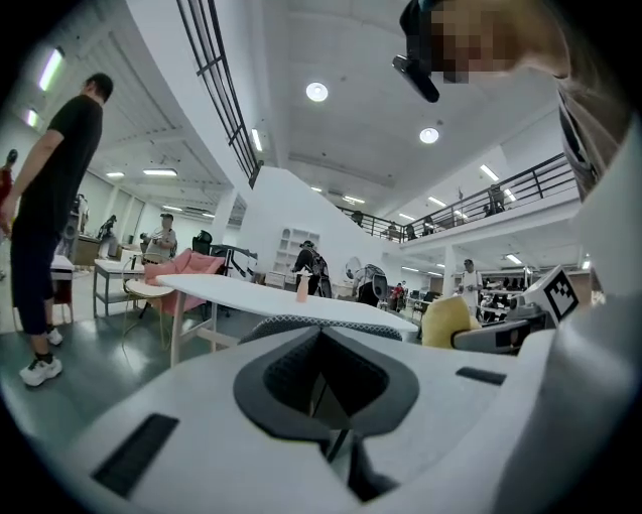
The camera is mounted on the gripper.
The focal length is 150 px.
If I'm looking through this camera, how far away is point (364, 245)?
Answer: Close to 4.164 meters.
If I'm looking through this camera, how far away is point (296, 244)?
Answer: Close to 3.615 meters.
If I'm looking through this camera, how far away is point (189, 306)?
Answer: Close to 1.322 meters.
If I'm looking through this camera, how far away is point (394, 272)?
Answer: Close to 7.105 meters.
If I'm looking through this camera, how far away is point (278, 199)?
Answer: Close to 3.815 meters.
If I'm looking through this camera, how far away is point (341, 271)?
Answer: Close to 3.837 meters.
